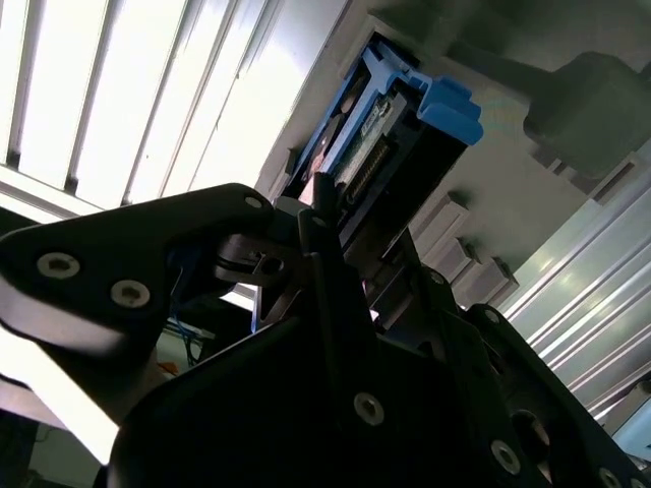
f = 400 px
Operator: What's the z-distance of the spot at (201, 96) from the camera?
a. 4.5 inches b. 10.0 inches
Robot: b. 10.0 inches
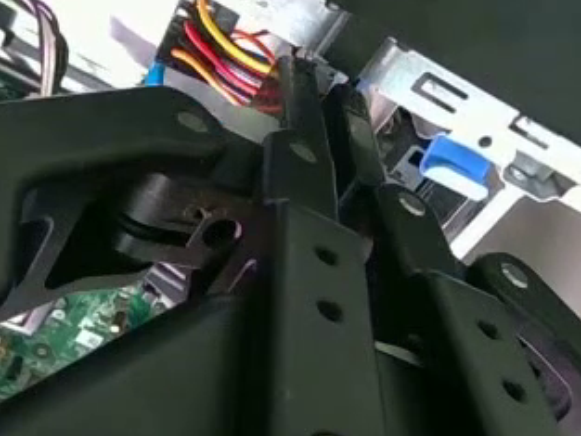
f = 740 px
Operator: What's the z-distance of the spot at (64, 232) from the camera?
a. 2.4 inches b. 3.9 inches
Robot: b. 3.9 inches
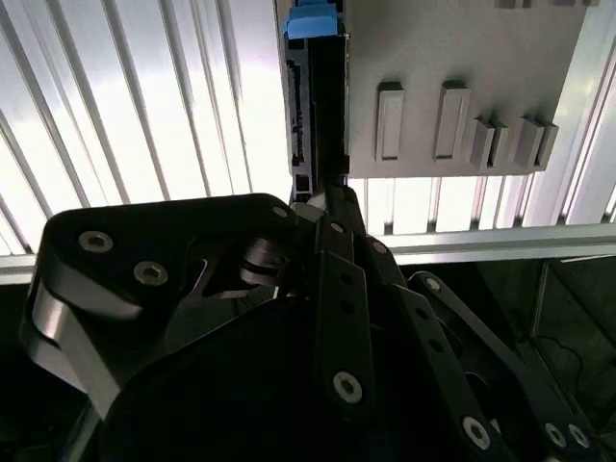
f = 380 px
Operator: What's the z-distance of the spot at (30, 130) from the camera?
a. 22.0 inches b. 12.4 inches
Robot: b. 12.4 inches
